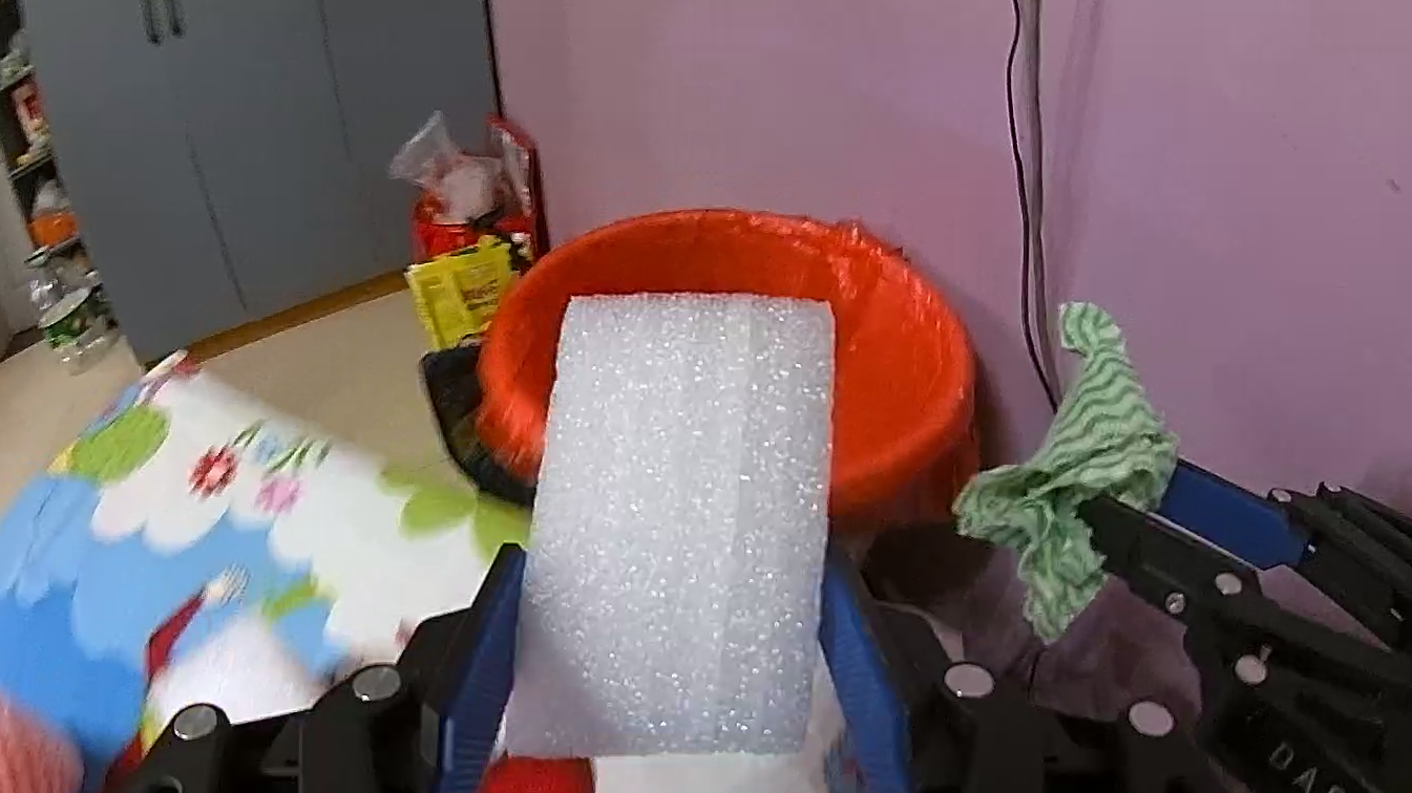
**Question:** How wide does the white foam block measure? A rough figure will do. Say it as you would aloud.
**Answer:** Five centimetres.

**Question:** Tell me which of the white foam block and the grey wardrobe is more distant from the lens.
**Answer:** The grey wardrobe.

